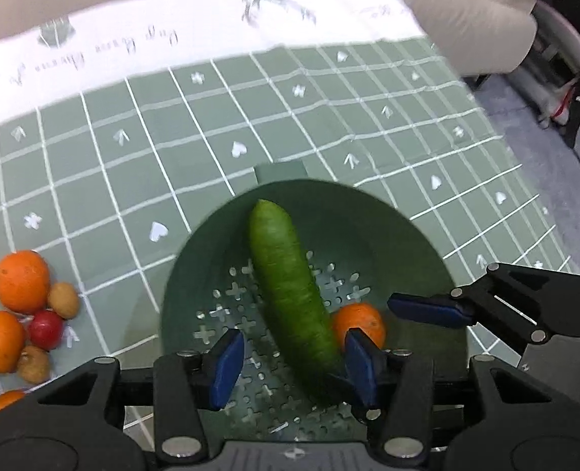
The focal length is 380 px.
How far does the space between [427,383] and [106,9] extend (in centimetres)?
50.2

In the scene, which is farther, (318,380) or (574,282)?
(318,380)

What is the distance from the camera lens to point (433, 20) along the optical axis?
0.699 m

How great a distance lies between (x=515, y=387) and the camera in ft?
0.249

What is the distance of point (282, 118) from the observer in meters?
0.362

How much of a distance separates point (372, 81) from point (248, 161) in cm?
21.0

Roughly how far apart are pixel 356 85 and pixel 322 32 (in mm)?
103

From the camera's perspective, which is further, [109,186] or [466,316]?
[109,186]

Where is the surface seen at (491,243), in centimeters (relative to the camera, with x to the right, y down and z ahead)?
(22.5, 0.7, 38.0)

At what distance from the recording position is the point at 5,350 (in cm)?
18.4

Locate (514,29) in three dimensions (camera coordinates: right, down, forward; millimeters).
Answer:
(671, -629, 863)

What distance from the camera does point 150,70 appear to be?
34.4 centimetres

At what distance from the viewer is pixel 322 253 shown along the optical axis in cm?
28.6

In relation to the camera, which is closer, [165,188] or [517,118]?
[165,188]

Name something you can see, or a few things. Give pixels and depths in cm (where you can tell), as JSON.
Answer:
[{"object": "green-and-white tablecloth", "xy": [115, 152], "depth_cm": 29.7}, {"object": "green perforated bowl", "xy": [393, 223], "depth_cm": 25.8}, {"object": "green cucumber", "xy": [289, 293], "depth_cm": 22.9}, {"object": "orange", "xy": [360, 322]}, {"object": "small red fruit", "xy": [45, 329], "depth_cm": 20.7}]

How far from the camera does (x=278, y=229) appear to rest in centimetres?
23.1

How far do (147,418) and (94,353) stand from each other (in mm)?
58

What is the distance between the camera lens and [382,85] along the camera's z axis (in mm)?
432
